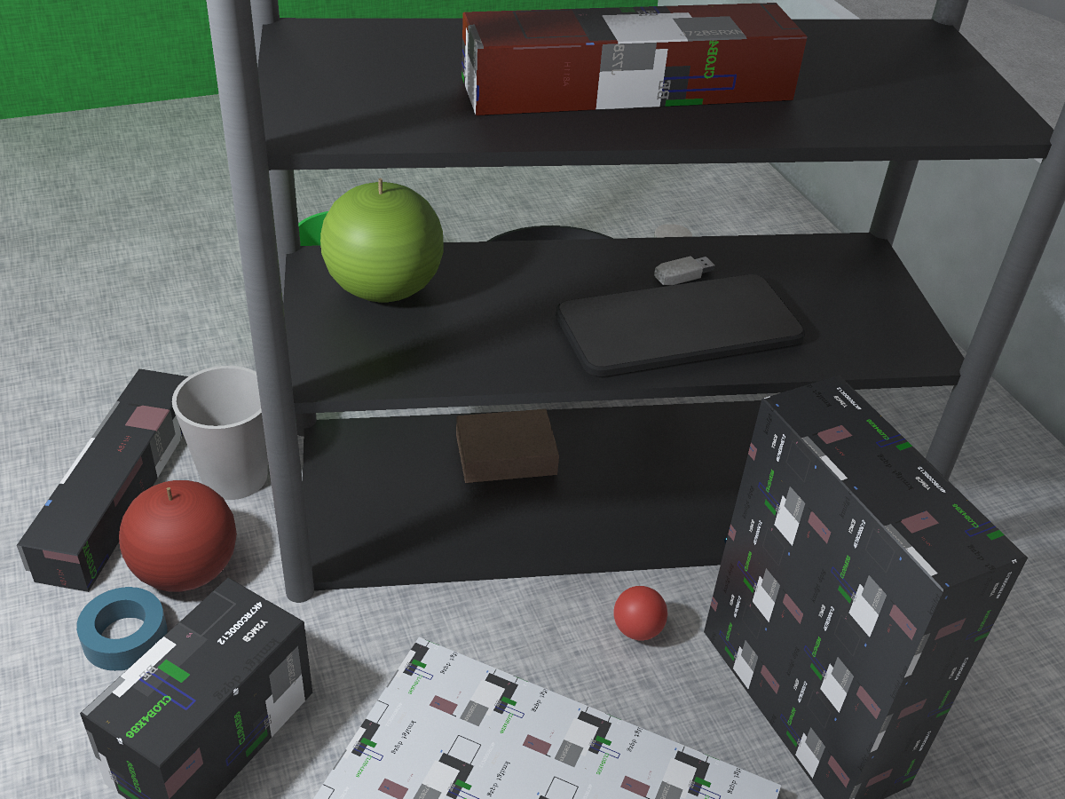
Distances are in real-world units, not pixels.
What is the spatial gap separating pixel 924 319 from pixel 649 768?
35.5 centimetres

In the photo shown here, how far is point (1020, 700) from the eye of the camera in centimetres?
76.3

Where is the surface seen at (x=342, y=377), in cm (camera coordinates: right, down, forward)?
(-11.8, -1.3, 70.5)

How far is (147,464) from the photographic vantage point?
0.850m

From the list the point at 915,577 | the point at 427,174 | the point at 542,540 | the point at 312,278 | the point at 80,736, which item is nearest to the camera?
the point at 915,577

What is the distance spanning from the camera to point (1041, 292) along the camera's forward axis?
96.3cm

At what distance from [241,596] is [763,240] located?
450mm

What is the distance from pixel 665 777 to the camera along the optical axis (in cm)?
69.3

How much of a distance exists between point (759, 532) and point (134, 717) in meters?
0.374

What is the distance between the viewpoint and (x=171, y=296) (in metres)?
1.047

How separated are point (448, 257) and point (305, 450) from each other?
7.92 inches

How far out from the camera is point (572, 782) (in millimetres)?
686

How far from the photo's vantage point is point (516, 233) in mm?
1075

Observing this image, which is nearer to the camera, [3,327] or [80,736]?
[80,736]

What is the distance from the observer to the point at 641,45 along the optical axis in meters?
0.612

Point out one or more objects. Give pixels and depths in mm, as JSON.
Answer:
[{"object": "box", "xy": [853, 589], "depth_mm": 615}]

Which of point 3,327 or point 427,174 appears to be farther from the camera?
point 427,174

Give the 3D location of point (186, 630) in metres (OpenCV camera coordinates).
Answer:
(-0.205, 0.137, 0.677)
